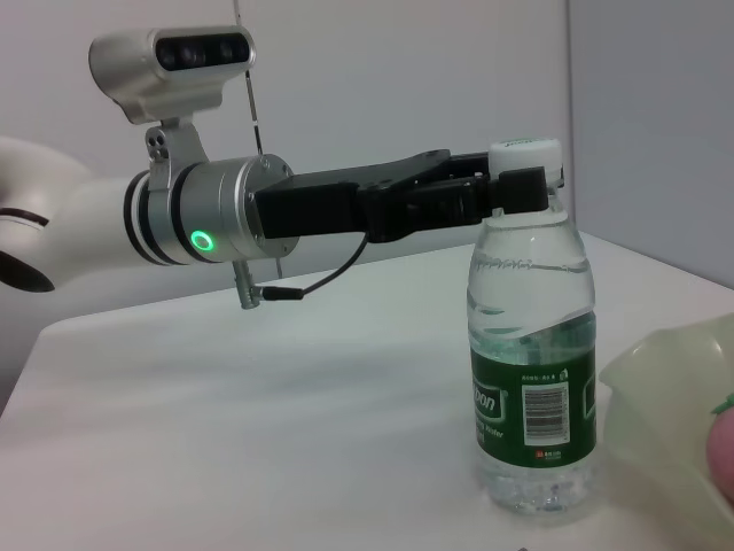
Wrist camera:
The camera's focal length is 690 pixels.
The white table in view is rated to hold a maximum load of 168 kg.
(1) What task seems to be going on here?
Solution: Gripping a water bottle near its cap
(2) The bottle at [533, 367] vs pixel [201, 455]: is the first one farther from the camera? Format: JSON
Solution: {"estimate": false}
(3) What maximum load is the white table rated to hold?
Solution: The white table is rated to hold a maximum load of 168 kg.
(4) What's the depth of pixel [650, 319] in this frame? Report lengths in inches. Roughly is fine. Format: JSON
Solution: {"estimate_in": 22}
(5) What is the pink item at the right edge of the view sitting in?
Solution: A pale green dish
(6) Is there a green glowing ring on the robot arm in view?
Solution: Yes, a ring on the arm is glowing green.
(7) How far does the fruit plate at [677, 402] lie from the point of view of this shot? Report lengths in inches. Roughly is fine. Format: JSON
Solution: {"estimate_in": 15}
